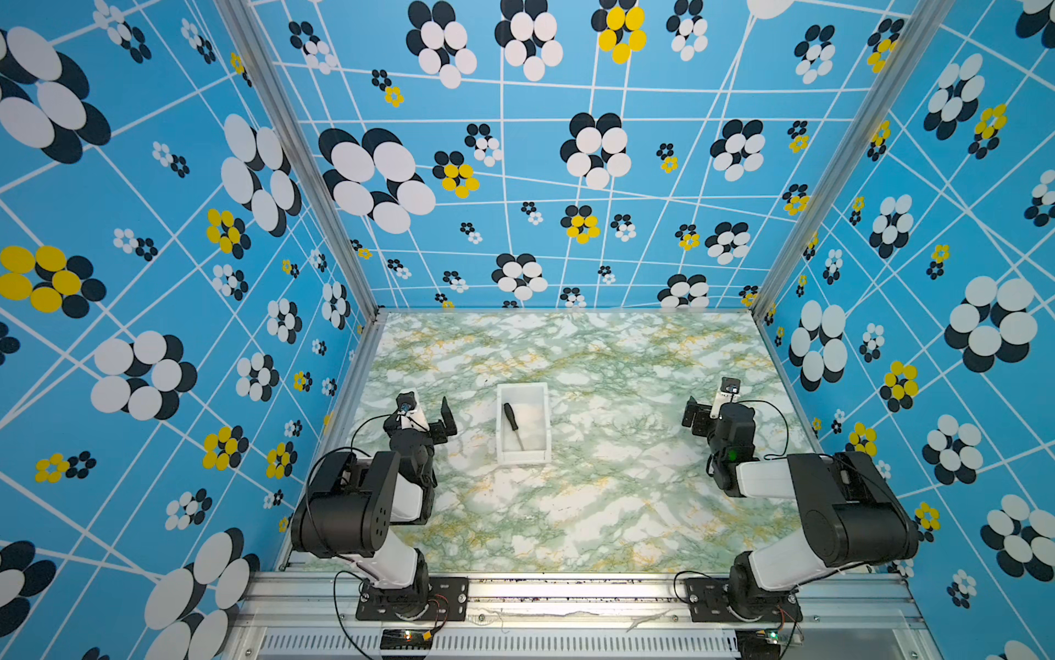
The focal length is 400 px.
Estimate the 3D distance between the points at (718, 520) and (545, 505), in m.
0.36
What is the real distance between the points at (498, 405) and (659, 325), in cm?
55.4
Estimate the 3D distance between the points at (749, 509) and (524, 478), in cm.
48.2
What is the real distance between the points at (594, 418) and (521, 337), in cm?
32.4
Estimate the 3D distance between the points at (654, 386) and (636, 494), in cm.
29.4
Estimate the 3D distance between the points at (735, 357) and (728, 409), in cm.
40.9
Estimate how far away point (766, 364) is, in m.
1.09
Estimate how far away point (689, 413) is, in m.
0.89
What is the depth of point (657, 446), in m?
0.95
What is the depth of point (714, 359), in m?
1.11
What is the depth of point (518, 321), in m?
1.21
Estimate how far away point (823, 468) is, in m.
0.50
